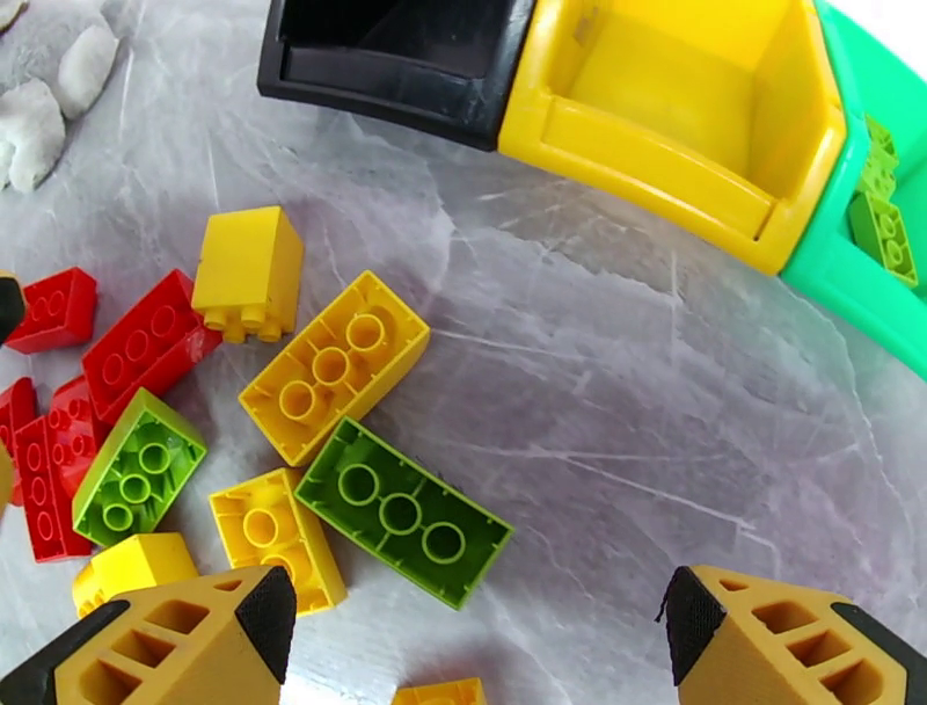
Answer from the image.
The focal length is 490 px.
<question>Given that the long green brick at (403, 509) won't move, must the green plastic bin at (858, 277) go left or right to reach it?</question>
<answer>Left</answer>
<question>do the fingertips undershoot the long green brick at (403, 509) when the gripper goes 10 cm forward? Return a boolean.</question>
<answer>False</answer>
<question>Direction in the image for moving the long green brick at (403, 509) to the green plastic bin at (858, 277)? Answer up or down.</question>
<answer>Up</answer>
